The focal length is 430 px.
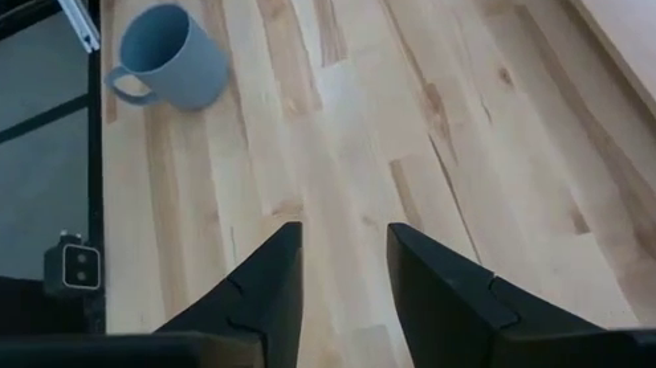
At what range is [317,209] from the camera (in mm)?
412

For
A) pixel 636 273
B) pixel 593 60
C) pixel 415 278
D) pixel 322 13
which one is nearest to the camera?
pixel 415 278

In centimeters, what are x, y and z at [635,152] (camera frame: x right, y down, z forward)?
(24.7, -2.5, 35.0)

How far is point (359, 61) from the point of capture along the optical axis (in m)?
0.452

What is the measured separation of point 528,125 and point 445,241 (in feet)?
0.415

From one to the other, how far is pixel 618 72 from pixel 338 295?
1.018 ft

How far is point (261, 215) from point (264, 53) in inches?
7.57

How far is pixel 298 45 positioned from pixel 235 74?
0.265 ft

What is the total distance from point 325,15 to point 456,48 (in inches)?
6.07

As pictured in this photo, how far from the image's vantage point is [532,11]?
415 millimetres

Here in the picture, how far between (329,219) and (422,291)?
320mm

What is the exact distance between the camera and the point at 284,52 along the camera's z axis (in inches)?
19.04

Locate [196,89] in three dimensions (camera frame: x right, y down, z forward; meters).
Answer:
(-0.140, -0.101, 0.453)

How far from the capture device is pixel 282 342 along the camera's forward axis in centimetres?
6.9

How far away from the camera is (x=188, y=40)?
16.13 inches

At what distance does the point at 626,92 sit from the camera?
36.7cm

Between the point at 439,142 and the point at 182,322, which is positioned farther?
the point at 439,142

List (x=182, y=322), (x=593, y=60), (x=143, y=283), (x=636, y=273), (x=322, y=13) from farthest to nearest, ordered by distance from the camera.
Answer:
(x=322, y=13), (x=143, y=283), (x=593, y=60), (x=636, y=273), (x=182, y=322)

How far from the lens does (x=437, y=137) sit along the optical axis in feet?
1.316

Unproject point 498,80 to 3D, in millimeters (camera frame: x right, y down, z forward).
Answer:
(159, -97, 402)

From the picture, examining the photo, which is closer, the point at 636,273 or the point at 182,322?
the point at 182,322

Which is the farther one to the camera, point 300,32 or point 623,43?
point 300,32

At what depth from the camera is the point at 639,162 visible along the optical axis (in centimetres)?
34.8
